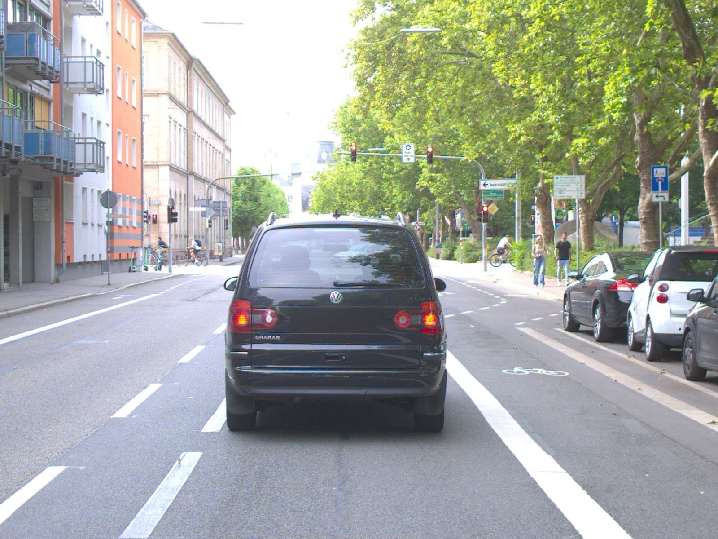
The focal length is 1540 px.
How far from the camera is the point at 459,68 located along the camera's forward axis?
6964cm

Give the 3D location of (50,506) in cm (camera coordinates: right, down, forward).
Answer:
(-178, 136, 887)

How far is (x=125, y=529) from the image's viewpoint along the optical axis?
8170mm

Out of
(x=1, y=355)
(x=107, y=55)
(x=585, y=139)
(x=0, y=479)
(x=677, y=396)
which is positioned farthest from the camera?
(x=107, y=55)

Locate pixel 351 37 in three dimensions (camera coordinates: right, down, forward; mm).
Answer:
(-242, -7692, 51241)

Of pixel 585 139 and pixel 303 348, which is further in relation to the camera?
pixel 585 139

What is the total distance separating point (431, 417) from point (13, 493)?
3589 millimetres

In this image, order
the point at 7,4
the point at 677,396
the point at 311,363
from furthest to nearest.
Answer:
the point at 7,4
the point at 677,396
the point at 311,363

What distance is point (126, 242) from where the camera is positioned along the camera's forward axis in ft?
212

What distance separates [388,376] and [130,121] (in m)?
55.3

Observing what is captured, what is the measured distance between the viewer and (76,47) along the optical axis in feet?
154

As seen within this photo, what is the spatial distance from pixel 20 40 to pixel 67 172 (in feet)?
34.4

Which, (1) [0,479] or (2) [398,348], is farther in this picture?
(2) [398,348]

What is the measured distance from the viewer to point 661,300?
803 inches

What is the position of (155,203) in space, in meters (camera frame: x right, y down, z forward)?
(-9.72, -3.11, 73.45)

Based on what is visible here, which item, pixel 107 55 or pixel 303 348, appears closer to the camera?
pixel 303 348

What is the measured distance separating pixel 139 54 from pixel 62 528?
61.9m

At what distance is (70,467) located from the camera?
1049cm

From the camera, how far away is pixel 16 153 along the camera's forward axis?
36.8 m

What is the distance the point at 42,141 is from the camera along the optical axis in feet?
142

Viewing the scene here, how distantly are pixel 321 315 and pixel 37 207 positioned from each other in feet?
135

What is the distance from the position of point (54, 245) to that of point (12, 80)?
9120mm

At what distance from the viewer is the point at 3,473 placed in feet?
33.6
